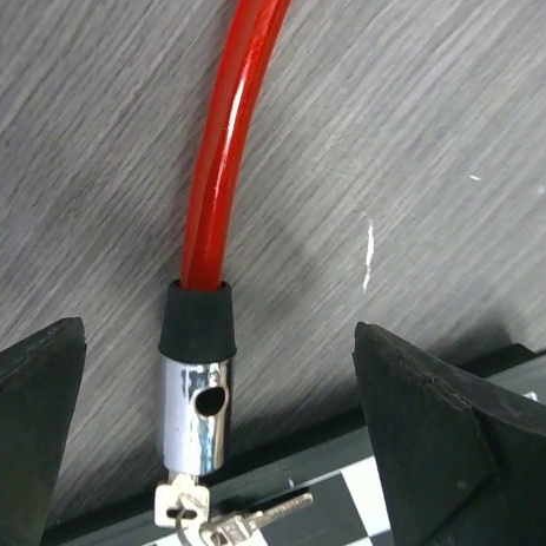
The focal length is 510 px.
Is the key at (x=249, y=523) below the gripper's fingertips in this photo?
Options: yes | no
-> yes
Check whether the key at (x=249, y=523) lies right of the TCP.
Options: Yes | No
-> Yes
